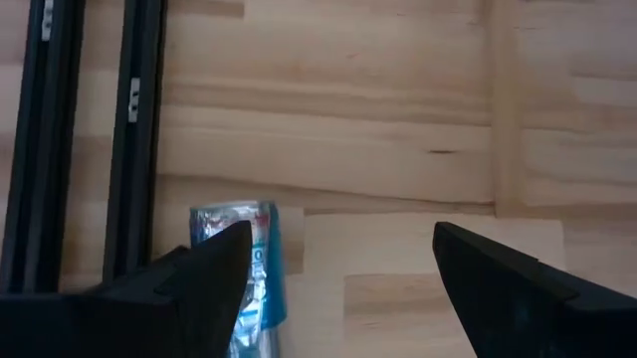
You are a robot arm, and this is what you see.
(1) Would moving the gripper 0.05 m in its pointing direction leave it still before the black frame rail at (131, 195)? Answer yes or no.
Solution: Yes.
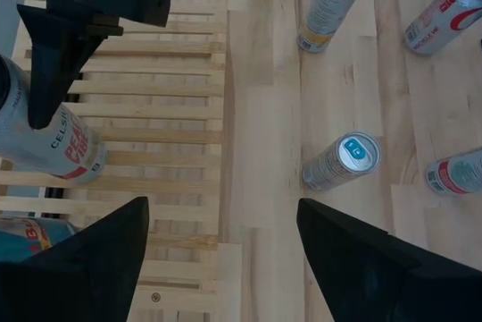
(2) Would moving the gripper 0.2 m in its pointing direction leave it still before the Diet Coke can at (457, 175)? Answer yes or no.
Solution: Yes.
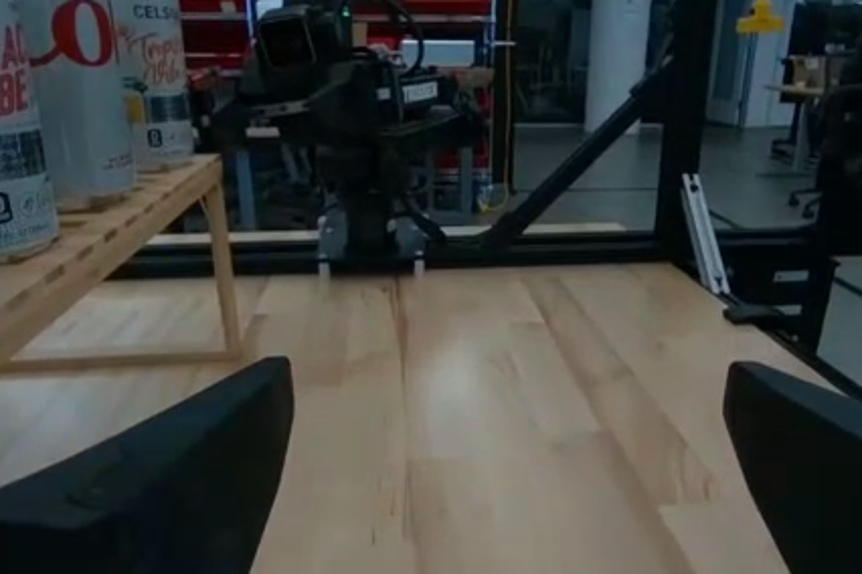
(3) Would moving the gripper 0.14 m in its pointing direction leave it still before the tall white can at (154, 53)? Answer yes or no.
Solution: Yes.
